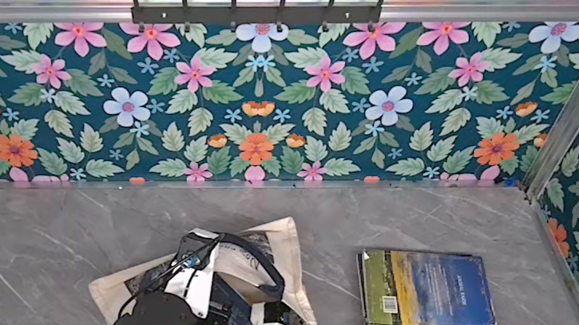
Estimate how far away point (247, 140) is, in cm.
118.5
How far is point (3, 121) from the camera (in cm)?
114.0
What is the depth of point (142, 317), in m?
0.534
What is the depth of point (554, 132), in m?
1.150
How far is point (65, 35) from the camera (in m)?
0.999
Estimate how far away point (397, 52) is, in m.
1.030
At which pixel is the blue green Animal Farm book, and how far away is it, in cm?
(398, 286), 99.4 cm
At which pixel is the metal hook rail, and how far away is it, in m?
(331, 15), 0.941 m
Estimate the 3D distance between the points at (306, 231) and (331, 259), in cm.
8.2
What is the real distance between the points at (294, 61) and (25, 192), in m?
0.614
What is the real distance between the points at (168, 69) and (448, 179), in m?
0.644
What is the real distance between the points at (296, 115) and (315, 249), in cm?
26.3
